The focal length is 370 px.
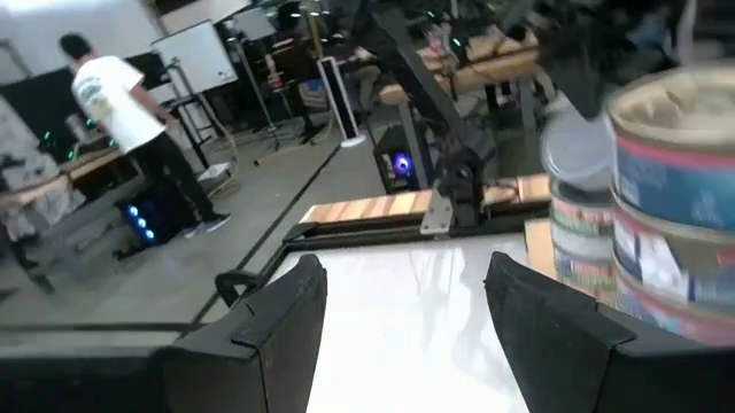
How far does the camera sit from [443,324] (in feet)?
1.631

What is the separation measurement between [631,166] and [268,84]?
4.966 metres

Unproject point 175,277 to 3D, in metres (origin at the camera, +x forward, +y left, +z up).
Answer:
(2.769, 1.464, -0.507)

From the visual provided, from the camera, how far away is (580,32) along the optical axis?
311 millimetres

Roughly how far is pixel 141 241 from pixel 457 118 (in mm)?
3708

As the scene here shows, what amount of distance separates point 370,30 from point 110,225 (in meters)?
4.184

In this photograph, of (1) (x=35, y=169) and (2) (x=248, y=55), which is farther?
(2) (x=248, y=55)

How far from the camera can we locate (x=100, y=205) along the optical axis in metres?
3.451

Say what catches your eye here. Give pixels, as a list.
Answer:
- white shirt [115,93]

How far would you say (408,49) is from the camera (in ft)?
1.742

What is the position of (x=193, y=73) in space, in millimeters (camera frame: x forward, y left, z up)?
(4134, 1983, 1518)

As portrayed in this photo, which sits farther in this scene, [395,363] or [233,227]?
[233,227]

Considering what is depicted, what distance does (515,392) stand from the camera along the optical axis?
38.7 centimetres

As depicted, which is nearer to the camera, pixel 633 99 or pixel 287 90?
pixel 633 99

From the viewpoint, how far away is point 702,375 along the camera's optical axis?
44mm

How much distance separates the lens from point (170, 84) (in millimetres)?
3994

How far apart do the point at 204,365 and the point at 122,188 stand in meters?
4.205

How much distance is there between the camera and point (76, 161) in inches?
132.18
